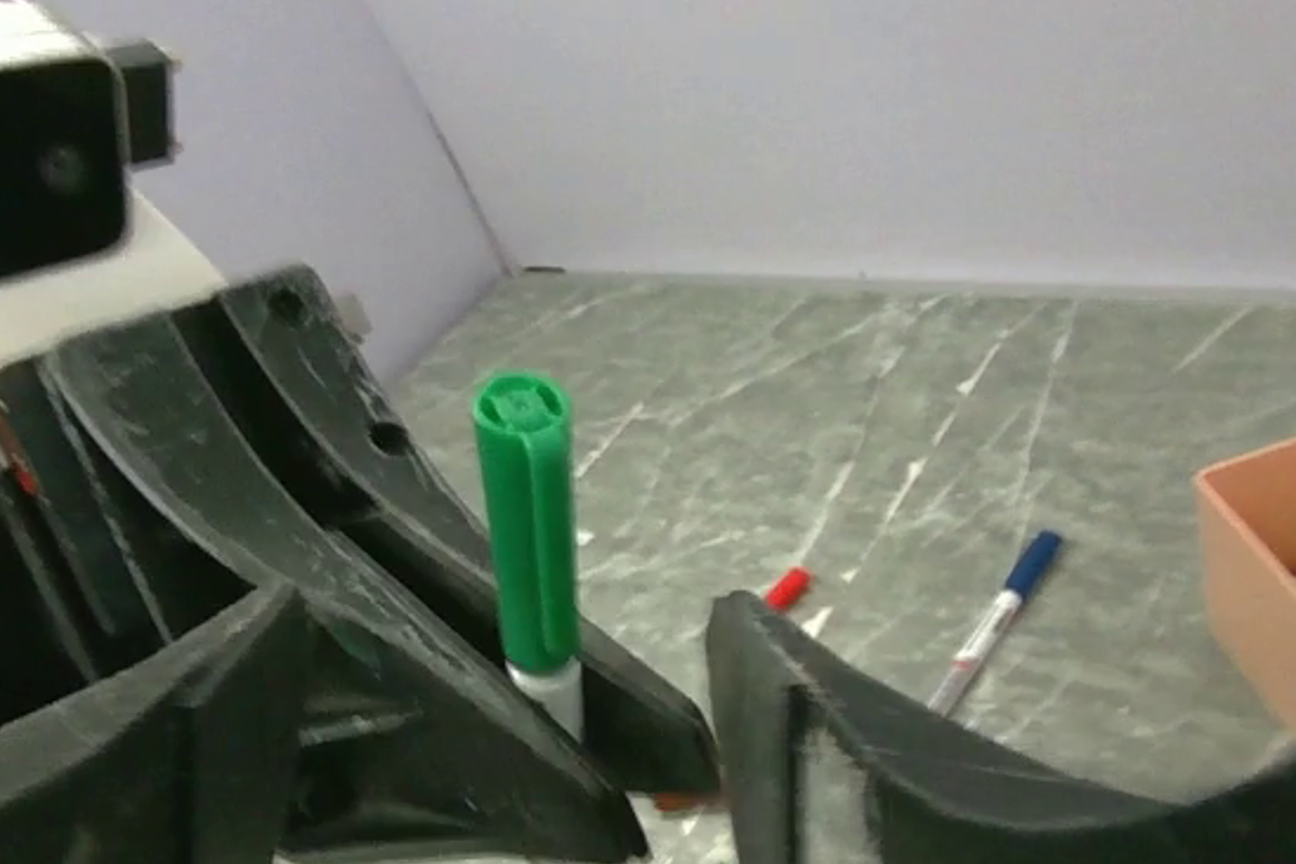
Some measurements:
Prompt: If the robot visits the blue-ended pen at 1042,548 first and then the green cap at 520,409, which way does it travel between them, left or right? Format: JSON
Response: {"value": "left"}

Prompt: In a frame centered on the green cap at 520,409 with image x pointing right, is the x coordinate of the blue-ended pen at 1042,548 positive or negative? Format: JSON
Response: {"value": "positive"}

